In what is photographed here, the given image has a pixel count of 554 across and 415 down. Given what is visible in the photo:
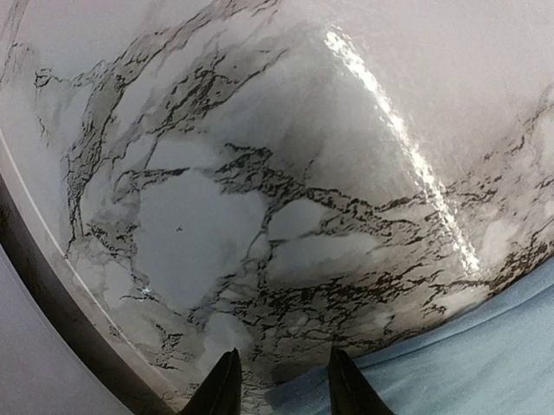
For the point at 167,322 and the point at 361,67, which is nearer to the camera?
the point at 361,67

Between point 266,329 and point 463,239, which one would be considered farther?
point 266,329

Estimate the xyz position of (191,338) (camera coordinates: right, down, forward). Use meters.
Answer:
(-0.036, 0.050, 0.105)

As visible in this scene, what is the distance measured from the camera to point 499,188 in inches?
2.60

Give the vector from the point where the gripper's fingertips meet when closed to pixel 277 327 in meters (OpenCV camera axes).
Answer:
(-0.003, -0.014, 0.001)

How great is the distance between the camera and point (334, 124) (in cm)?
7.1

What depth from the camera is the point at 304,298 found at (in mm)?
88

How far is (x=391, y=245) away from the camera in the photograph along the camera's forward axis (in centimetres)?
7.8

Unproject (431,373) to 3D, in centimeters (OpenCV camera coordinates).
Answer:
(5.4, 5.8, 8.5)

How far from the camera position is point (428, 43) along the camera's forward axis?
0.06m

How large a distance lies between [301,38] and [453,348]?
107mm

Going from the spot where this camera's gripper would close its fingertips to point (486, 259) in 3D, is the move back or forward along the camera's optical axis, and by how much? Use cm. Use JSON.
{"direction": "back", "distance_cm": 2.0}

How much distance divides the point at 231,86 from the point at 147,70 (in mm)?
29

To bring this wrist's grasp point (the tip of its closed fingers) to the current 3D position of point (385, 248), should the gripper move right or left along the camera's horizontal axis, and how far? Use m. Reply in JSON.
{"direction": "right", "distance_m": 0.028}

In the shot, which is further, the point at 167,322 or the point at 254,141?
the point at 167,322

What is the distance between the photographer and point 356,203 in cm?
7.6

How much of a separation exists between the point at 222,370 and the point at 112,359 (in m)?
0.09

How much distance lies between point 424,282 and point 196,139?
0.260 feet

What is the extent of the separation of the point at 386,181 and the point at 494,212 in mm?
34

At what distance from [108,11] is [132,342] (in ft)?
0.45

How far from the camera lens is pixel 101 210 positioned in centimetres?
9.5

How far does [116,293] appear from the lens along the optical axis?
0.11m

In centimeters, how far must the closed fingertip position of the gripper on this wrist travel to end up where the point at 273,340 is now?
1.0

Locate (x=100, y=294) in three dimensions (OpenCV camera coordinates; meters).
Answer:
(-0.081, 0.036, 0.110)

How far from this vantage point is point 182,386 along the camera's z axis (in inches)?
4.67
